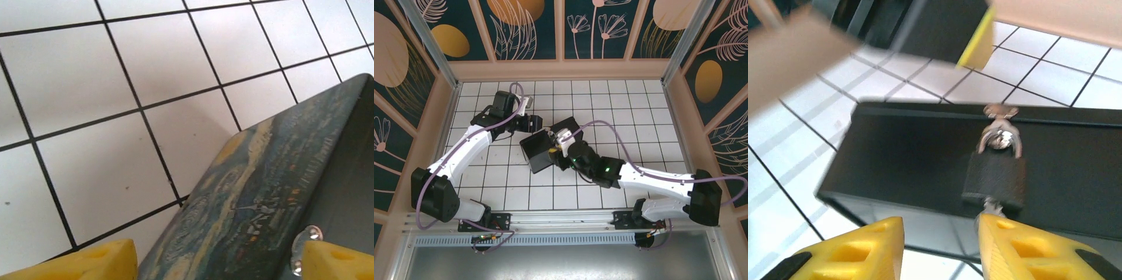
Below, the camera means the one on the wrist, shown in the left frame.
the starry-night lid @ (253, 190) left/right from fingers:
right 0.022 metres
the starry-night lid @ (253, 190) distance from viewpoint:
0.183 metres
